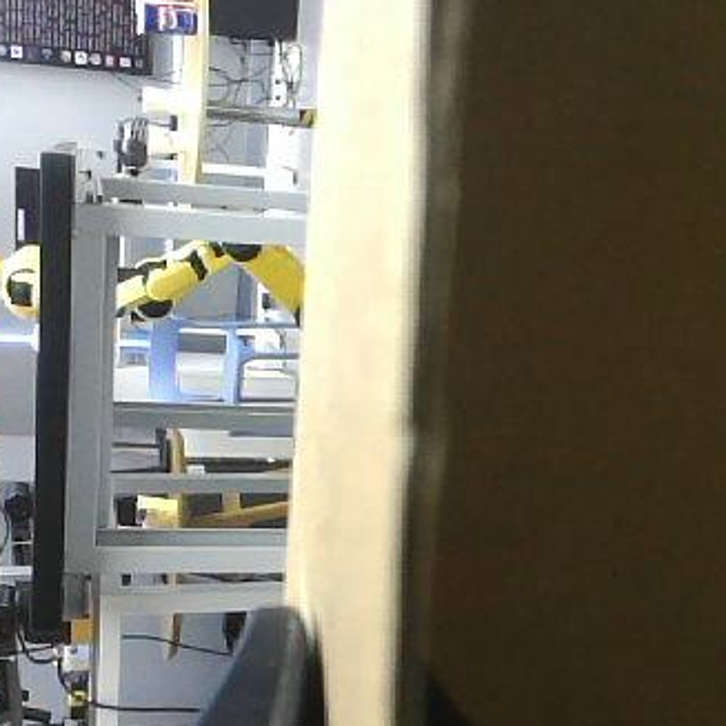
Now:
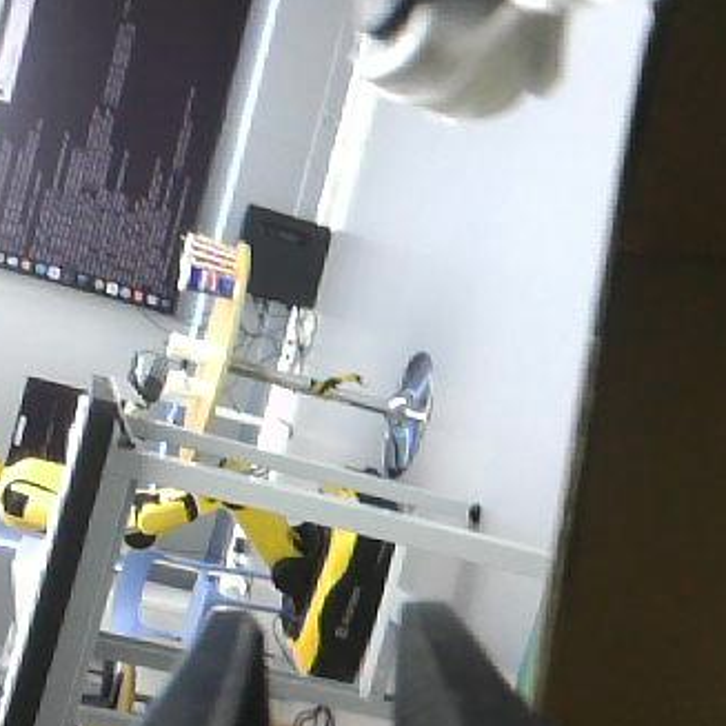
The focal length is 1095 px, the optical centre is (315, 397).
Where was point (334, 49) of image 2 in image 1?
out of view
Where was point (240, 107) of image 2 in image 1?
out of view
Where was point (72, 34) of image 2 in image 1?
out of view
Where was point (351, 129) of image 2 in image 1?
out of view
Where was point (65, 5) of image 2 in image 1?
out of view
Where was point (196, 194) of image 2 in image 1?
out of view
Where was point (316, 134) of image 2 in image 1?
out of view
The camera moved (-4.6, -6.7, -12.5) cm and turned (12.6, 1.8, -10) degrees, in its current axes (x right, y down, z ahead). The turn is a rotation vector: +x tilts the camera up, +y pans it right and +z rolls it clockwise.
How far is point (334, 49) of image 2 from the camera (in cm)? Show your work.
In image 1: out of view, so can't triangulate
Depth by eye: about 524.4 cm
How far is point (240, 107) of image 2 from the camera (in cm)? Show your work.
In image 1: out of view, so can't triangulate
Depth by eye: about 522.1 cm
